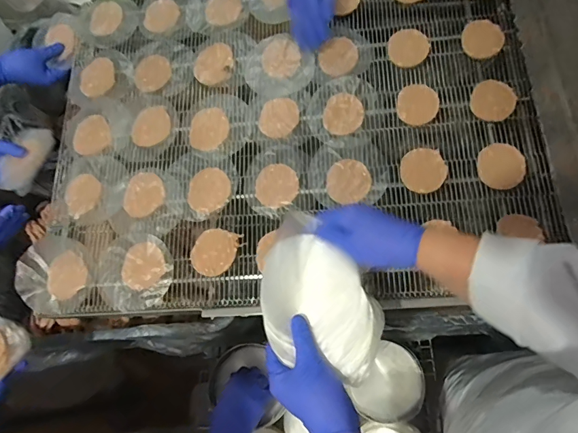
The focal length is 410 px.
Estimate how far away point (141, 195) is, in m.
0.654
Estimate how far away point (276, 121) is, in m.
0.670
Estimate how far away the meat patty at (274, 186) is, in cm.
63.8
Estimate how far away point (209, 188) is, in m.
0.643
